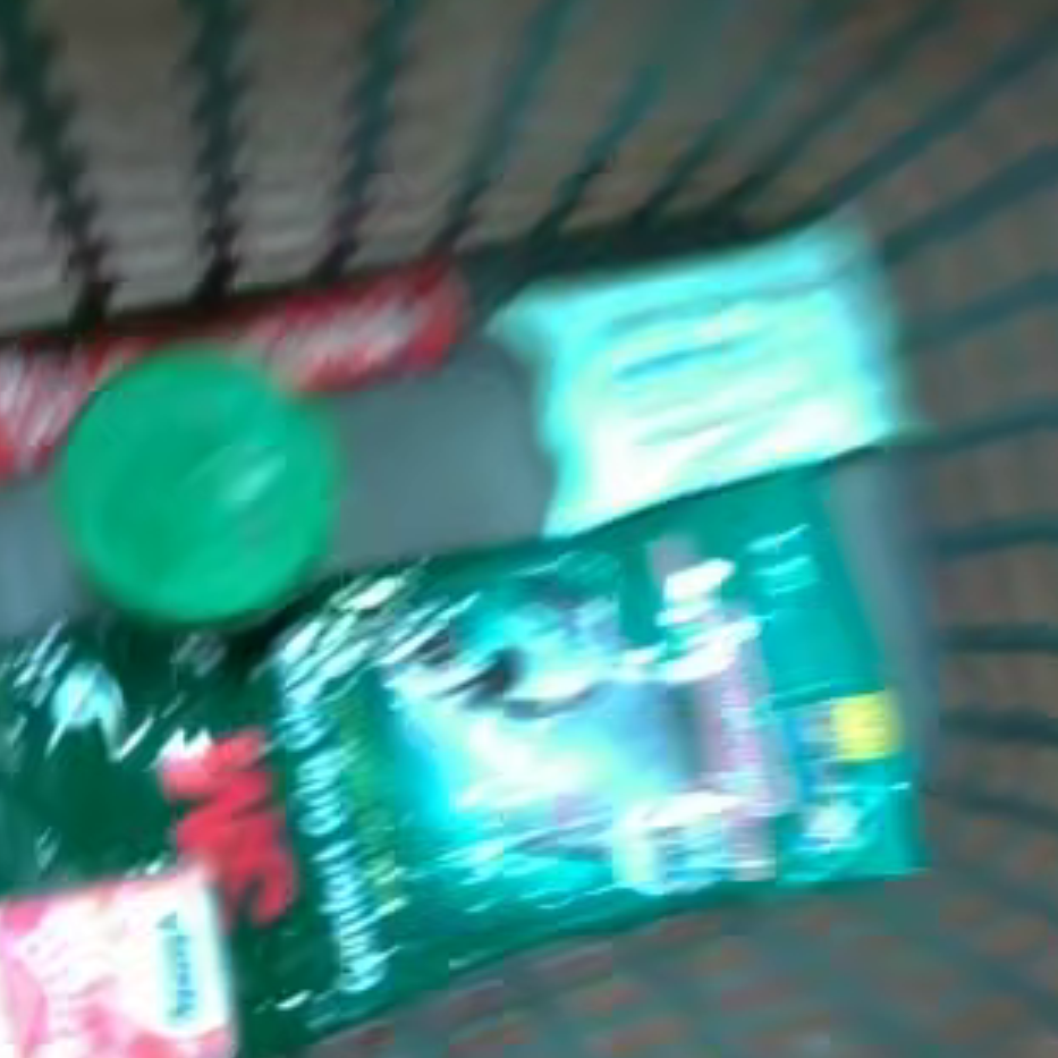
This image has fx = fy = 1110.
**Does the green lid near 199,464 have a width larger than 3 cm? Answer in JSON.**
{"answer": true}

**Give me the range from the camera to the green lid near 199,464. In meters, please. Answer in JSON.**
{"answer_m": 0.259}

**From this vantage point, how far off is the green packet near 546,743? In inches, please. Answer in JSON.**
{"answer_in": 13.6}

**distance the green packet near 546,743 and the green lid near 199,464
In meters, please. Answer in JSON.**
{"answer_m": 0.144}

